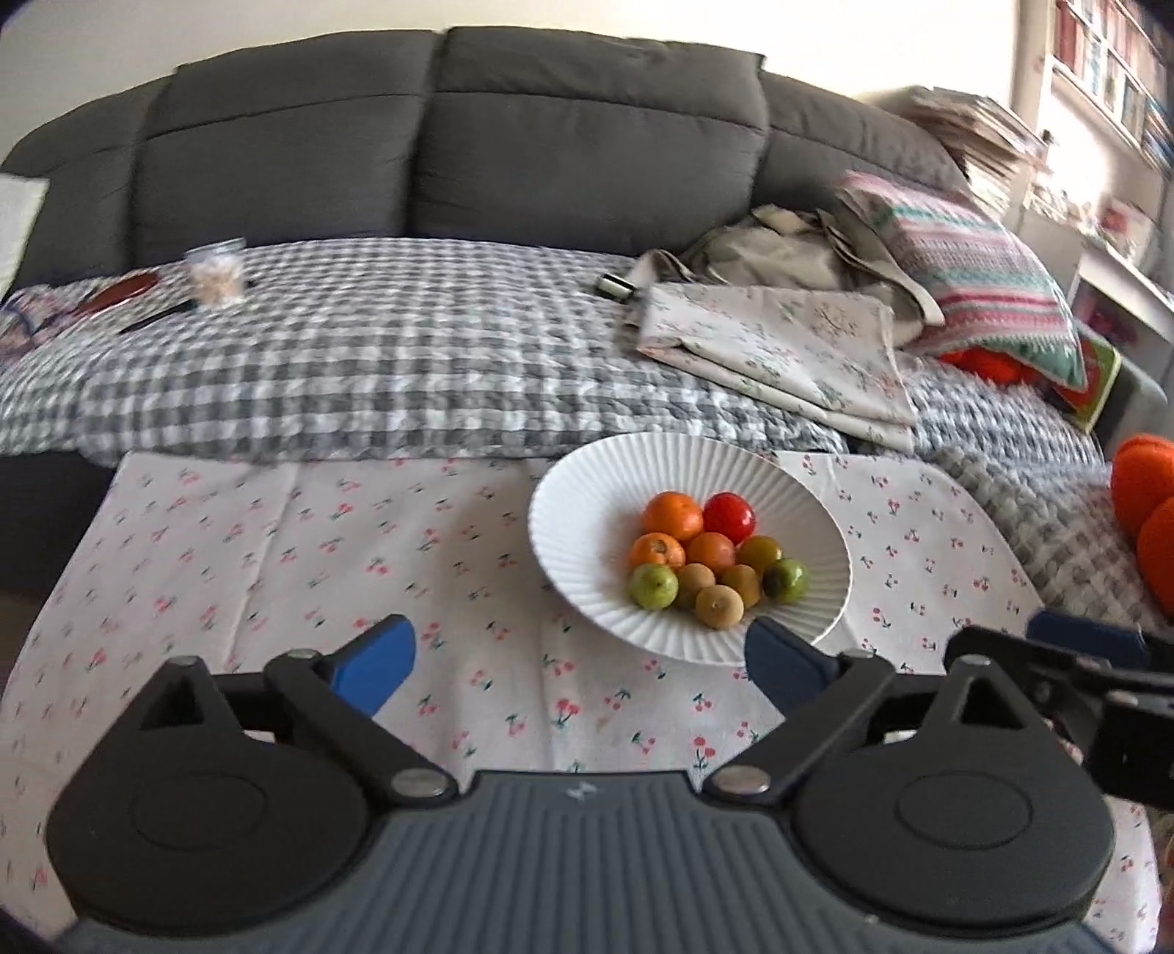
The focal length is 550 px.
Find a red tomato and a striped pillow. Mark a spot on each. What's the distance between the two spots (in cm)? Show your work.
Red tomato: pixel (727, 514), depth ≈ 36.7 cm
Striped pillow: pixel (1000, 299), depth ≈ 54.2 cm
Offset in the image plane ≈ 54.4 cm
Depth offset = 54.2 − 36.7 = 17.5 cm
Straight-line distance = √(offset in the image plane² + depth offset²) = √(54.4² + 17.5²) = 57.1 cm
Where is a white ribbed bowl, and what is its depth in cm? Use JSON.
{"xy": [588, 501], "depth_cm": 38.5}
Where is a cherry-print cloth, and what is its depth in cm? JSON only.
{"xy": [234, 564], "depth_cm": 32.8}
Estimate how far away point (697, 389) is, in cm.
48.9
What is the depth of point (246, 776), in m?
0.054
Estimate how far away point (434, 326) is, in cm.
48.7
